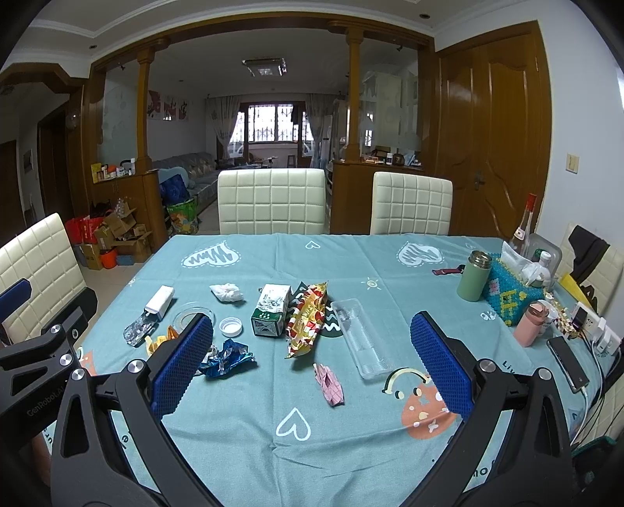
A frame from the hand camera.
estimated depth of the surface at (296, 369)	326 millimeters
3D dist the surface at (419, 269) to the surface at (481, 346)	290 millimeters
distance camera to the surface at (383, 385)	298 millimeters
the surface at (343, 185) distance to camera	2034 millimeters
depth reading for the surface at (419, 269)	599 millimeters
